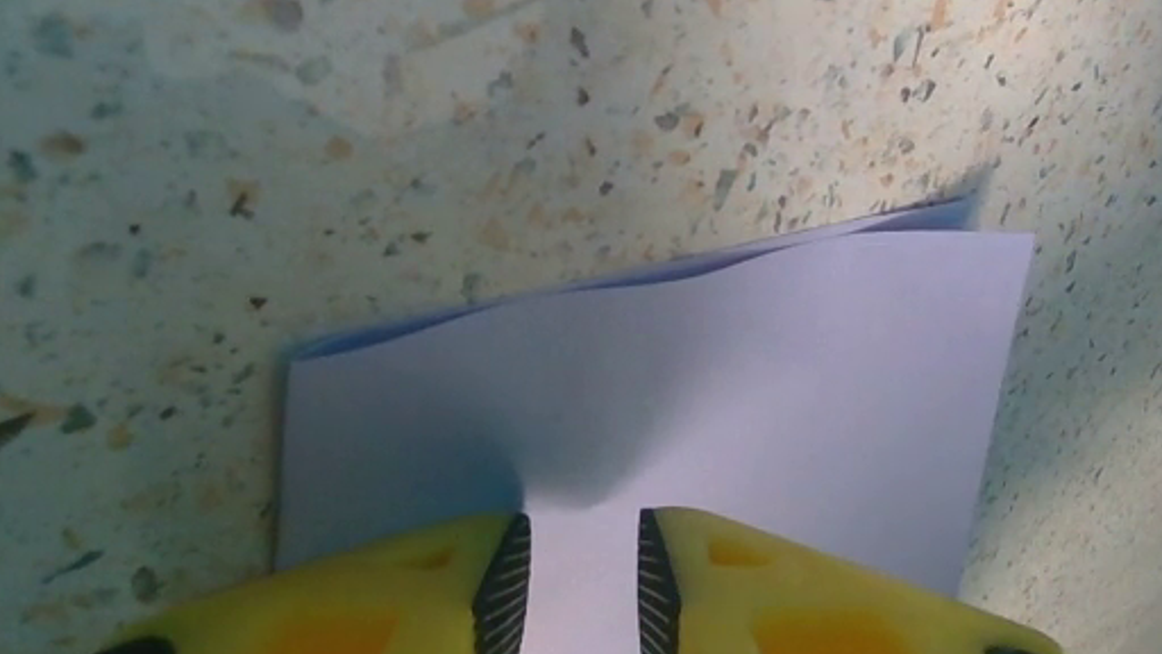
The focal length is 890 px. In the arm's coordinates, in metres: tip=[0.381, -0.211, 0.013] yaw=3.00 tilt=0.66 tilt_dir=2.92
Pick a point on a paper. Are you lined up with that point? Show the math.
Paper: pixel (802, 393)
Where the gripper would land if it went straight down: (555, 527)
Offset right in the picture ≈ 0.039 m
Offset up in the picture ≈ 0.000 m
Picture right, in the arm's axes = (cos(yaw), sin(yaw)) = (cos(3.00), sin(3.00)) = (-0.990, 0.141)
Picture up, in the arm's axes = (-sin(yaw), cos(yaw)) = (-0.141, -0.990)
Move = offset right · picture right + offset up · picture up = 0.039 · (-0.990, 0.141) + 0.000 · (-0.141, -0.990) = (-0.039, 0.005) m
Goal = tip + move = (0.381, -0.211) + (-0.039, 0.005) = (0.342, -0.206) m
Distance to move = √((-0.039)² + 0.005²) = 0.039 m
Lined up (within 0.02 m)? 0.039 ≥ 0.02, so no
